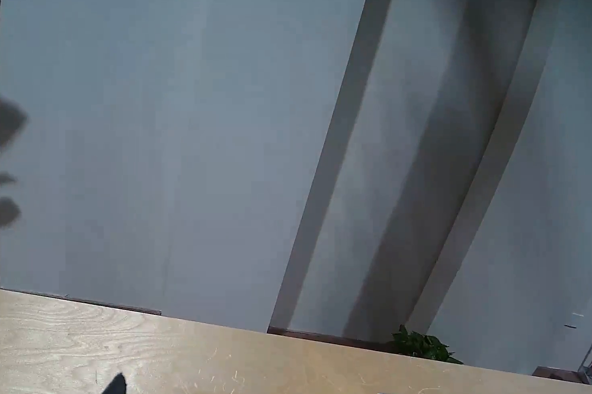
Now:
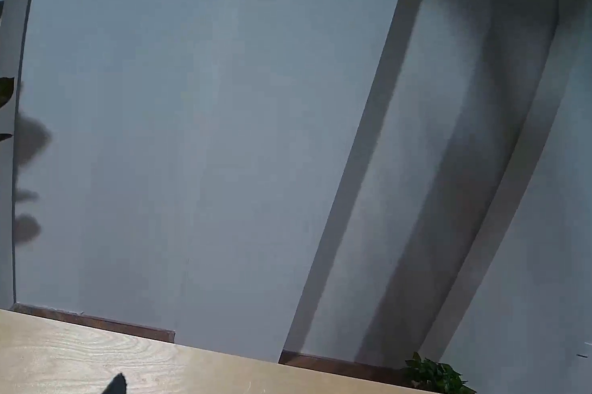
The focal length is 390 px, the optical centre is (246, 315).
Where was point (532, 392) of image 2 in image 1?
[520, 362]
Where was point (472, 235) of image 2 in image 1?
[455, 208]
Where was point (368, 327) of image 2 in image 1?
[354, 303]
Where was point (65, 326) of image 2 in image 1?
[31, 298]
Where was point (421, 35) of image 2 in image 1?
[399, 6]
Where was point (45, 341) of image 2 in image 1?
[8, 312]
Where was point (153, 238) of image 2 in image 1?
[134, 219]
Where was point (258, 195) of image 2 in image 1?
[238, 172]
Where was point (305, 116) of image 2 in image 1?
[282, 90]
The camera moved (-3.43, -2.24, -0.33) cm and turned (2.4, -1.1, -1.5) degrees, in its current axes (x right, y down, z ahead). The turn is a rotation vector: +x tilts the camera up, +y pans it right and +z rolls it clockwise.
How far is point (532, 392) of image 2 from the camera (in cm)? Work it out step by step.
Same point in image 1: (520, 362)
Lens distortion: too large to triangulate
Estimated depth ≈ 204.9 cm
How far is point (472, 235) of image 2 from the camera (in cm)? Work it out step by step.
Same point in image 1: (455, 208)
Lens distortion: too large to triangulate
Estimated depth ≈ 177.5 cm
